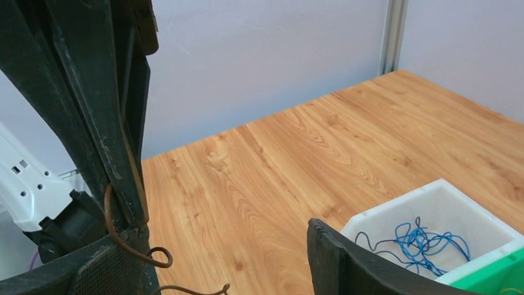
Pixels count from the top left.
Along the gripper's pointing direction, would the white bin @ (449, 212) lie beyond a 200 millimeters advance?
a: Yes
b: No
Answer: b
Is the white bin @ (449, 212) on the left or right of the gripper as seen in the photo?
a: right
b: left
Answer: a
